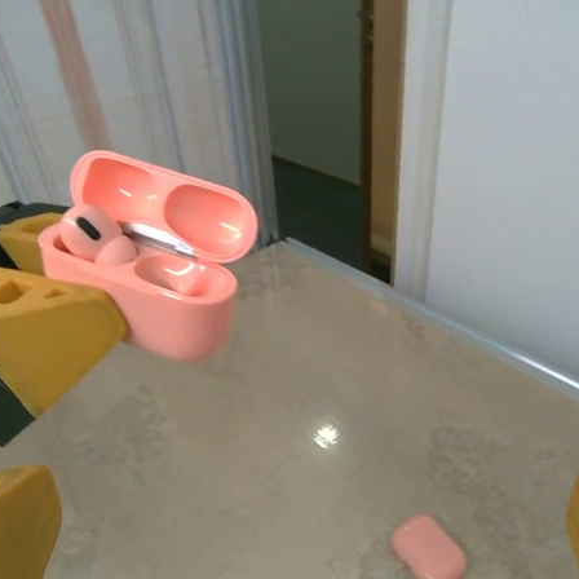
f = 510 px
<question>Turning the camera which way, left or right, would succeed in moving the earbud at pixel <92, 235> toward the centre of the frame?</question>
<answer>left</answer>
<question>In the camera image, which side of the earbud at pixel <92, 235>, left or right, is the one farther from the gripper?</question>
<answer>left</answer>
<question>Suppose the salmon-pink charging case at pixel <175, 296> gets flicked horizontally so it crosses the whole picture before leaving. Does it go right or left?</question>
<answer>right</answer>
